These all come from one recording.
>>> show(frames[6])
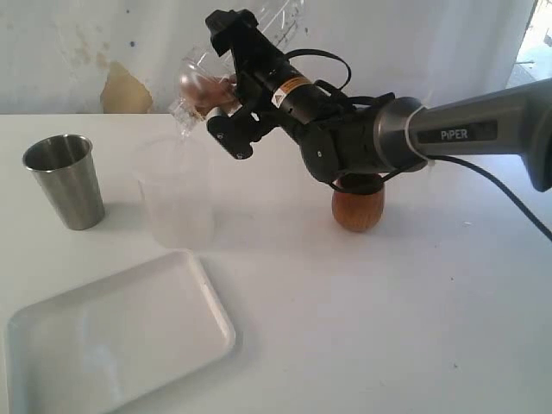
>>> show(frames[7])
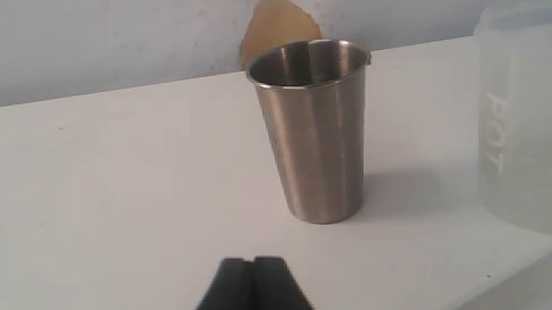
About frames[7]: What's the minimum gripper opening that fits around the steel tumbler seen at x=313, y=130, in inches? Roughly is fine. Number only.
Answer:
3
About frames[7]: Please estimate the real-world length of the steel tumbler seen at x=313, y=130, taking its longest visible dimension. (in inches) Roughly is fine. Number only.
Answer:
6
